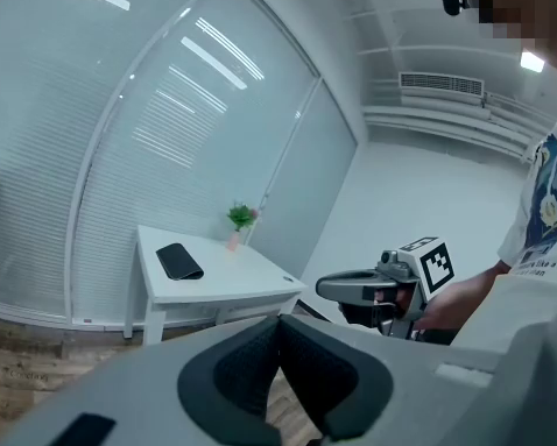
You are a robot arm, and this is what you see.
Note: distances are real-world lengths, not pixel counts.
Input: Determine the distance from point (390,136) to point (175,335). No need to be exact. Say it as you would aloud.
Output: Three hundred thirty-five centimetres.
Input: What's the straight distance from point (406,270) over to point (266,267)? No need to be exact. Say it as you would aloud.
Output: Ninety-five centimetres.
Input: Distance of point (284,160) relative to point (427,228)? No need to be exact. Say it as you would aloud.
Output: One hundred seventy-eight centimetres.
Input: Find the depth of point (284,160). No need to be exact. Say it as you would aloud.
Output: One hundred forty-two centimetres.
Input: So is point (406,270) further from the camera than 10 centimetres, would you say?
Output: Yes.
